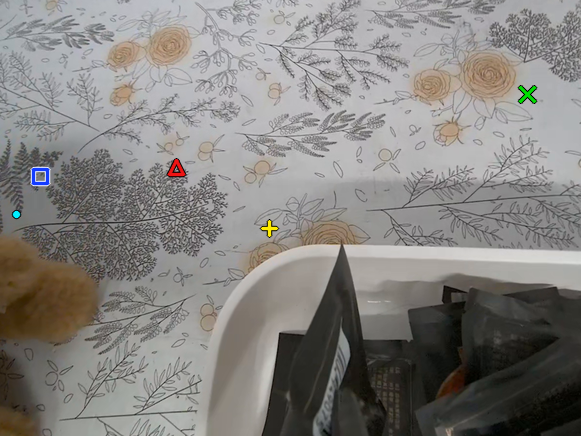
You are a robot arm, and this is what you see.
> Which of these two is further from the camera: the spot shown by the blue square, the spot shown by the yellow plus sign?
the spot shown by the blue square
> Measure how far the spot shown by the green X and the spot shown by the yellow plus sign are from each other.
0.207 metres
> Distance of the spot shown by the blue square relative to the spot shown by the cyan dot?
0.032 metres
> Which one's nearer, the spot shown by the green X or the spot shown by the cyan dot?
the spot shown by the green X
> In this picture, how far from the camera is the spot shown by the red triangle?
0.259 metres
